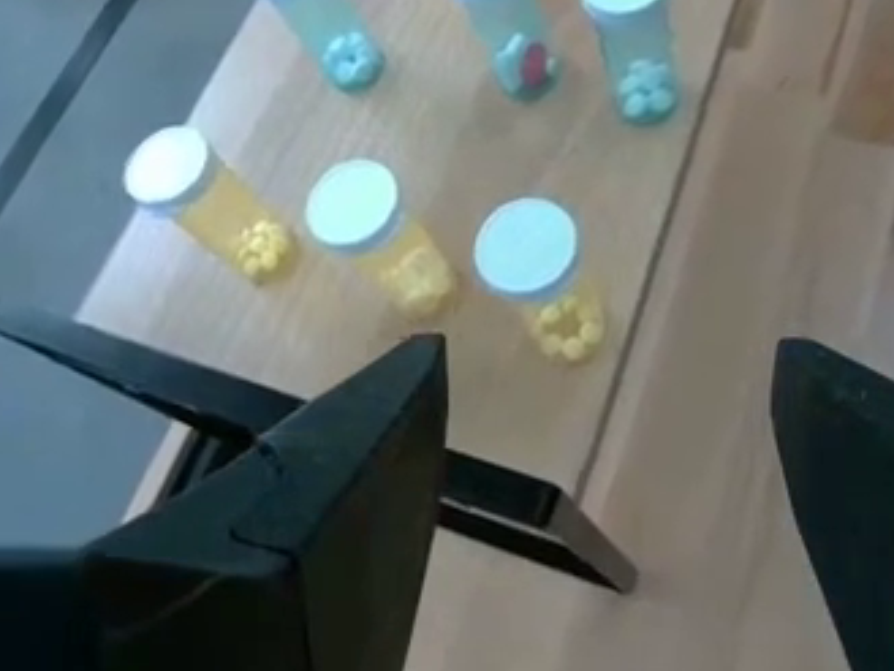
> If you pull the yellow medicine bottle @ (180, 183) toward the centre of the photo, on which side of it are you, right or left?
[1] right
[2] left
[1]
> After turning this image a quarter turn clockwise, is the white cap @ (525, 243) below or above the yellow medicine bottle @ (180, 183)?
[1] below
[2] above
[1]
